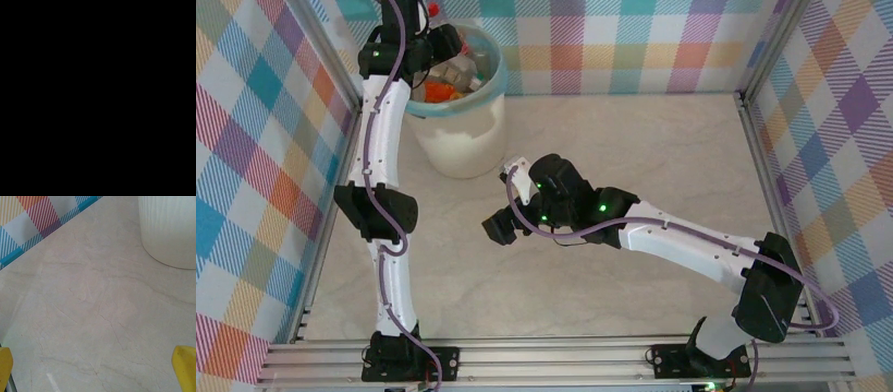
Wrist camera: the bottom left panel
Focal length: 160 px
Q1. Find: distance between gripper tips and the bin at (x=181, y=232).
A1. 11.4 inches

